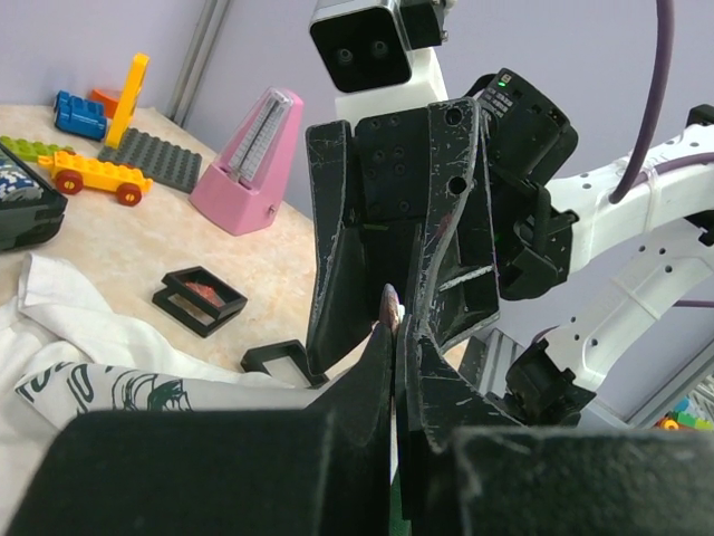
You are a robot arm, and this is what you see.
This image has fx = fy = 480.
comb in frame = no
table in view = yes
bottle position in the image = not in the image
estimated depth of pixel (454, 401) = 8.5 centimeters
